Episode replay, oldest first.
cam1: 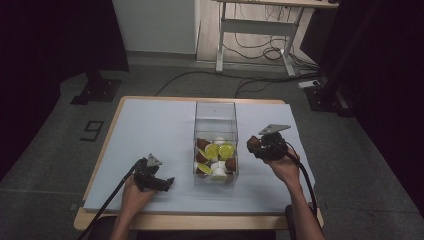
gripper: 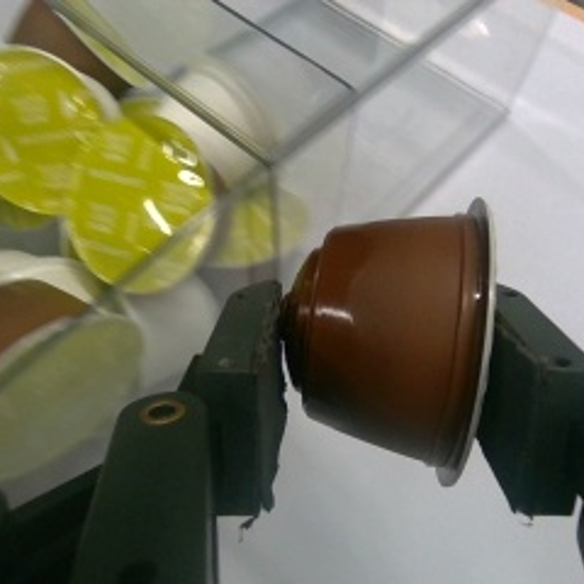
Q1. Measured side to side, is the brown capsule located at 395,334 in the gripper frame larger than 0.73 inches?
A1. yes

